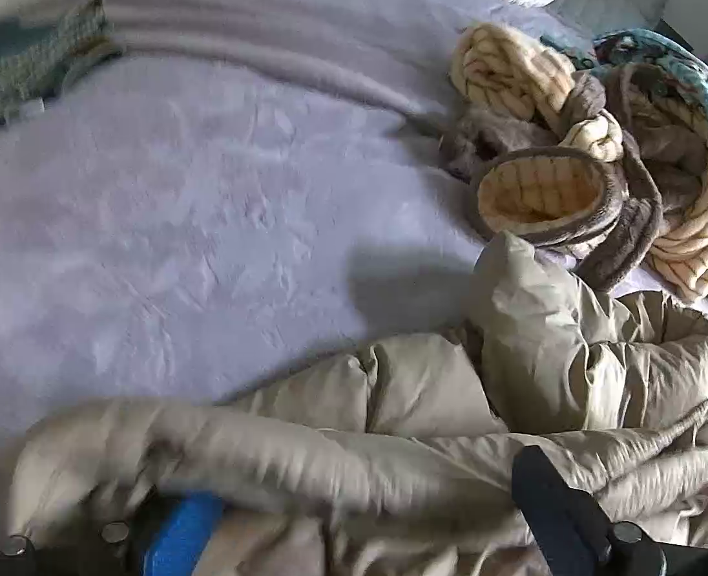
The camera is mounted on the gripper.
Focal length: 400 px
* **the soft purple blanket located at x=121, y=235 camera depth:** 220 mm
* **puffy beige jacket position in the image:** x=432, y=416
